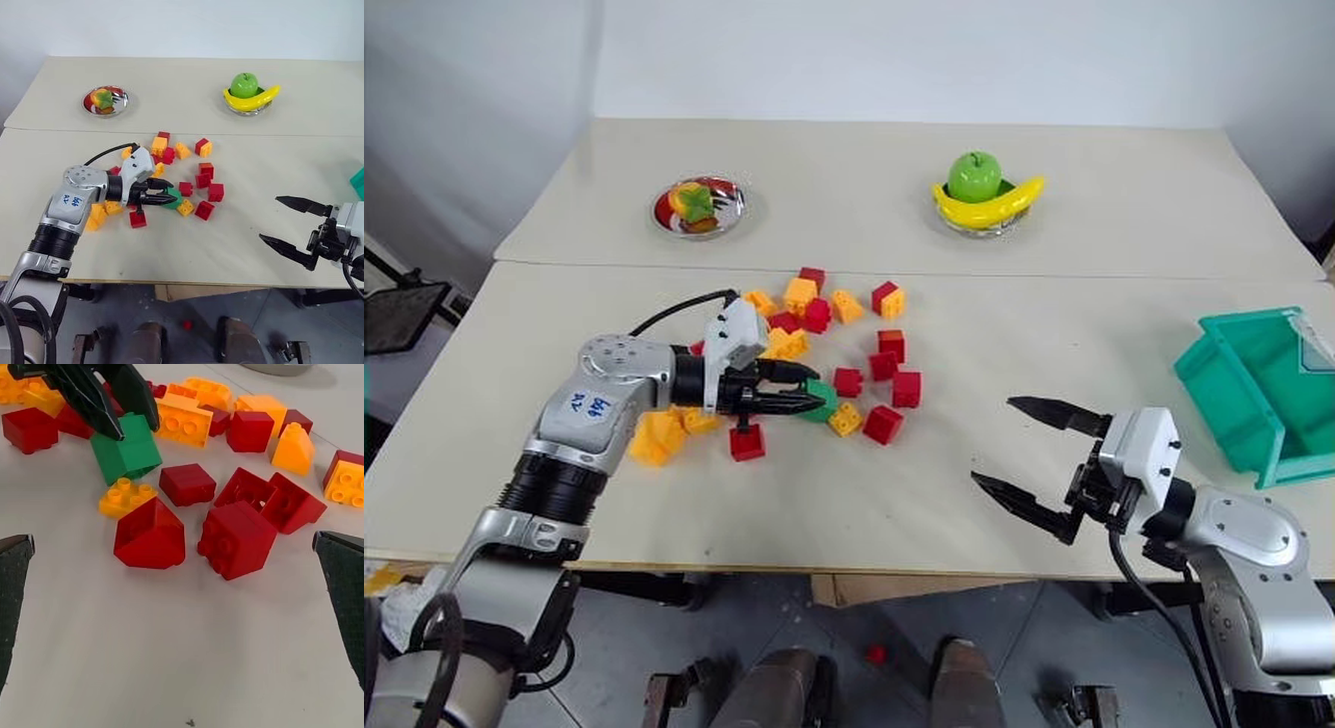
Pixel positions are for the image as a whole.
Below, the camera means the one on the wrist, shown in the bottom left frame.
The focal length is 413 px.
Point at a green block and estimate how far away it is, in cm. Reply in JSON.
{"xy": [126, 451], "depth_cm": 27.5}
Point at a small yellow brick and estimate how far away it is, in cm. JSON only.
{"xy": [124, 496], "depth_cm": 27.1}
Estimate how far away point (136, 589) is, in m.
0.227
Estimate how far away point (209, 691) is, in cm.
18.4
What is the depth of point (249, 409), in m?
0.372
